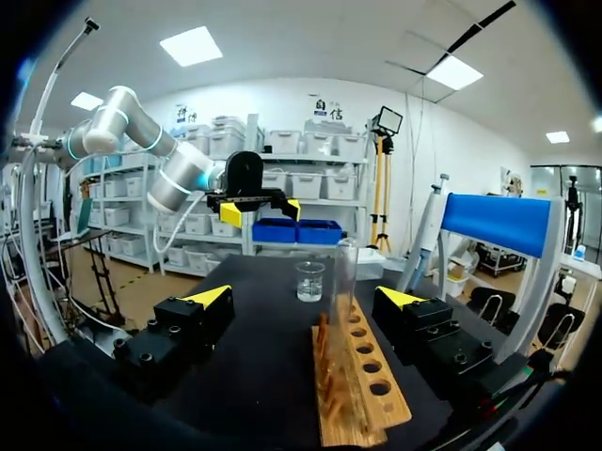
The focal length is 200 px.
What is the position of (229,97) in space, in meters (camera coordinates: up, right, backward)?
(1.679, -1.044, -2.212)

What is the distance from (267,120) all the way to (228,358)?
2.528 m

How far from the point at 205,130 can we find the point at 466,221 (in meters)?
2.254

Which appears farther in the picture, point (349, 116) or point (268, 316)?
point (349, 116)

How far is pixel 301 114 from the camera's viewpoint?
226.5 cm

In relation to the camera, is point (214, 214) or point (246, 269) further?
point (214, 214)

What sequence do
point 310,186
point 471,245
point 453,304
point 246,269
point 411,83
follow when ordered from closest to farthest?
point 453,304 < point 246,269 < point 310,186 < point 411,83 < point 471,245

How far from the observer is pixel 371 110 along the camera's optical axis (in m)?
2.269

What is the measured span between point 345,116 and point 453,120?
6.503ft

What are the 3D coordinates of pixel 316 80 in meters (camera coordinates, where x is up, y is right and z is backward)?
(1.882, 0.156, -2.210)

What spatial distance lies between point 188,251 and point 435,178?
3.379 m

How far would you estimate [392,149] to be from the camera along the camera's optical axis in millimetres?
1851

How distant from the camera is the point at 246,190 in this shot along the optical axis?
0.352m

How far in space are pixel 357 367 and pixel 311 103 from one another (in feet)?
8.730

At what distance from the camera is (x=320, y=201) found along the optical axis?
182.4 cm

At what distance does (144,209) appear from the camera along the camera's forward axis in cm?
178.2

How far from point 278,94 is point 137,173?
2.411 m

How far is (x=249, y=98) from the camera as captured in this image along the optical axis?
87.57 inches

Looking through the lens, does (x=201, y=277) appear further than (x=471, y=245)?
No

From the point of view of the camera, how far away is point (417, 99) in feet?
7.387

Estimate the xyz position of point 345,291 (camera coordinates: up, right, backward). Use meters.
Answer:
(-0.065, 0.037, -0.168)

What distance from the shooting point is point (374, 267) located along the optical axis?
56.0cm

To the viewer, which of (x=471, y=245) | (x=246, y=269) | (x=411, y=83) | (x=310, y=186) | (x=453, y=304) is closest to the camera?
(x=453, y=304)
